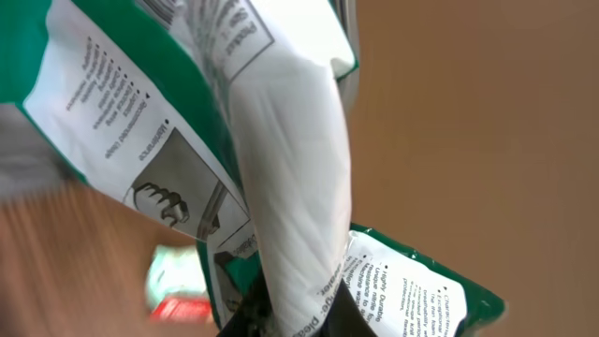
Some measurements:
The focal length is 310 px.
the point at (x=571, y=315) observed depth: 50.9 cm
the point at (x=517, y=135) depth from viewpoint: 48.8 cm
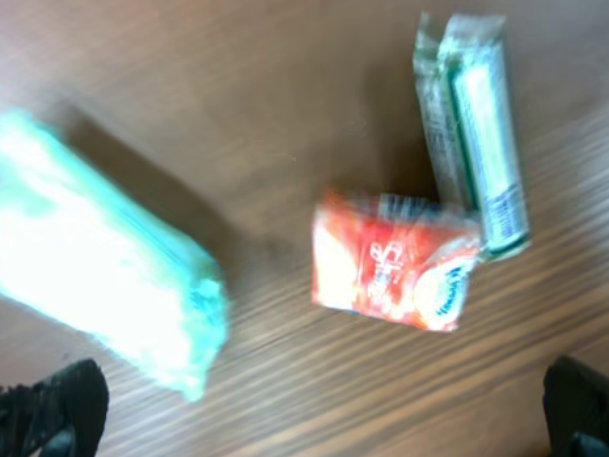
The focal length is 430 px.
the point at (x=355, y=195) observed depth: 20.8 cm
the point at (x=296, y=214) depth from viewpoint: 21.2 cm
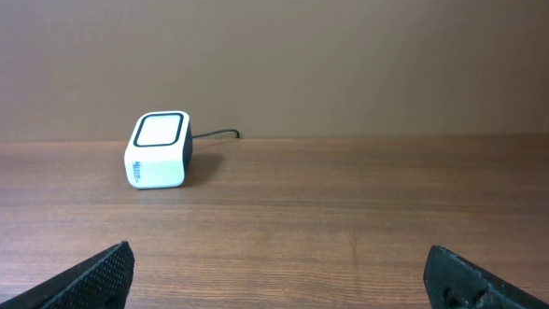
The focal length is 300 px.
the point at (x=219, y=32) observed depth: 54.6 cm
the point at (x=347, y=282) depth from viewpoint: 30.5 cm
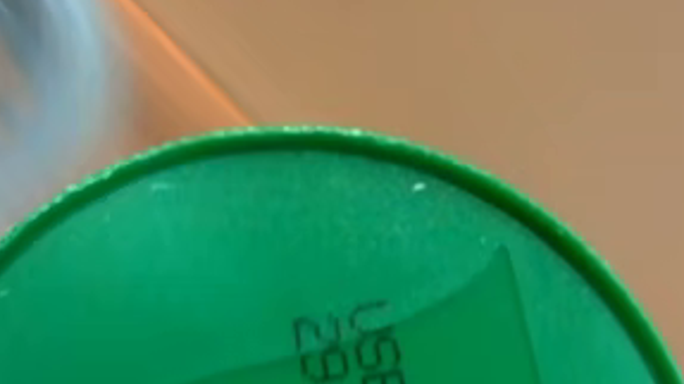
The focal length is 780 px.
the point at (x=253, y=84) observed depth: 69.8 cm
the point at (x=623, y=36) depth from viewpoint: 55.0 cm
